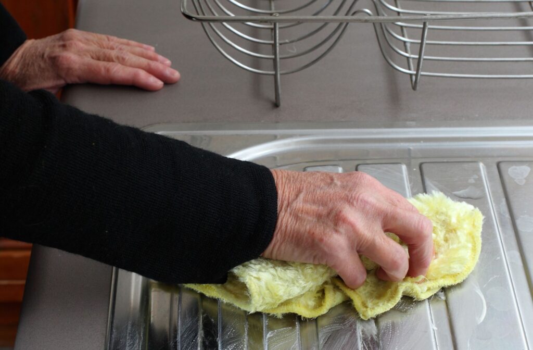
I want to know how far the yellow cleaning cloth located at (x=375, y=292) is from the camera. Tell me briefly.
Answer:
Its depth is about 0.694 m.
